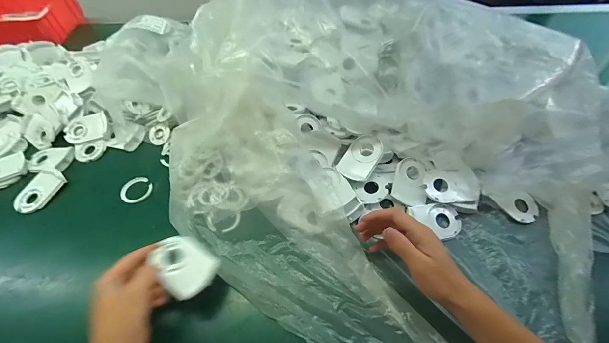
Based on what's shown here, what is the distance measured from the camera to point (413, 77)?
0.515 m

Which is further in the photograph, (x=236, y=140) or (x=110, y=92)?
(x=110, y=92)

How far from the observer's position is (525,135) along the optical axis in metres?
0.490

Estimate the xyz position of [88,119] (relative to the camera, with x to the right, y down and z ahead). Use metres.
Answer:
(-0.443, -0.107, 0.613)

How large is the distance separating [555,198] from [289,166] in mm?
400

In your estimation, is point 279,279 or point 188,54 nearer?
point 279,279

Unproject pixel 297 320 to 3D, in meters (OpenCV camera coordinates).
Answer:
(-0.008, 0.190, 0.382)

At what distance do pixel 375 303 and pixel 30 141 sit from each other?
72.4 cm

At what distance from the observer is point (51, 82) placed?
0.650 metres

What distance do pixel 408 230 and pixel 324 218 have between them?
5.07 inches

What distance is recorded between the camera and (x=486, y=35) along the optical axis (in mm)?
504

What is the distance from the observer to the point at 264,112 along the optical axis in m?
0.503

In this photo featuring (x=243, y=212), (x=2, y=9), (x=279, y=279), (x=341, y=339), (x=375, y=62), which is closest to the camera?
(x=341, y=339)

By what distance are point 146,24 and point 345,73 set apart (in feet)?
1.414

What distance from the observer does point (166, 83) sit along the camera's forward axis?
56.0cm

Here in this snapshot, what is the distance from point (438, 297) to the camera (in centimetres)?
32.9

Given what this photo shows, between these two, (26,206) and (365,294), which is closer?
(365,294)

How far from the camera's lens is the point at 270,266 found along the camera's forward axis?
426mm

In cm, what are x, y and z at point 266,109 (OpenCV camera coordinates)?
(-6.4, -10.3, 50.2)

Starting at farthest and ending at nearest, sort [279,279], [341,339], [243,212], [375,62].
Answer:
[375,62]
[243,212]
[279,279]
[341,339]

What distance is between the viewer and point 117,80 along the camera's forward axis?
0.579 m

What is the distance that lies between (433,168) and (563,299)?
0.236m

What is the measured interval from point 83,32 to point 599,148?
1.295 m
